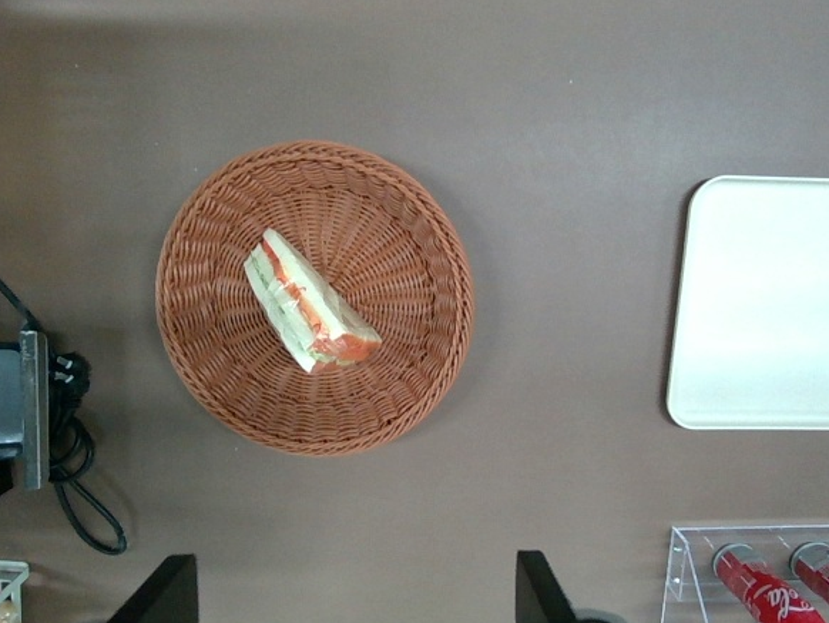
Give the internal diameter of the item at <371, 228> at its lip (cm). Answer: 27.4
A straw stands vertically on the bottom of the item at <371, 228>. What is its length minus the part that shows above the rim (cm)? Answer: 4.7
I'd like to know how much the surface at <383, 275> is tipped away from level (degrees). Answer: 3
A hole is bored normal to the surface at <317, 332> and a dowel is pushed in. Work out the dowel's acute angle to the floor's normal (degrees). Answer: 23
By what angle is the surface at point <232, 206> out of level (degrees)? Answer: 49
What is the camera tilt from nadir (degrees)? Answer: 7
